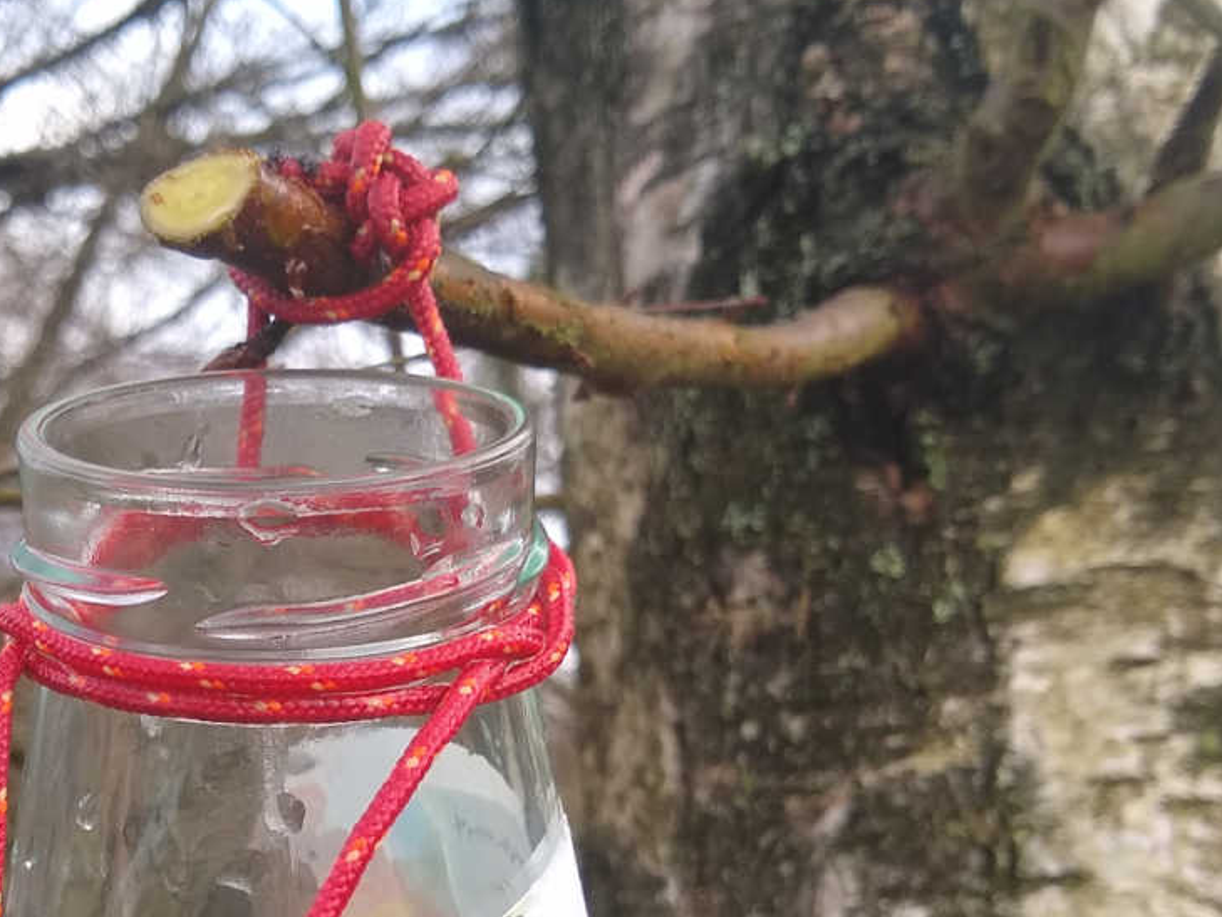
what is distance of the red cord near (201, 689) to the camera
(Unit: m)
I'd say 0.268 meters.

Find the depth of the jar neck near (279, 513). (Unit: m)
It's 0.273 meters away.

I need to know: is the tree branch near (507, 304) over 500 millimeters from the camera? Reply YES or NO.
NO.

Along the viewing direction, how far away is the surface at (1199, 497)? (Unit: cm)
Depth: 41.3 centimeters.

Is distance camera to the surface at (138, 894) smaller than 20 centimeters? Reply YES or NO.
NO.

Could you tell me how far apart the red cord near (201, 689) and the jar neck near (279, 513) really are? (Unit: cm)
Around 2.3 centimeters.

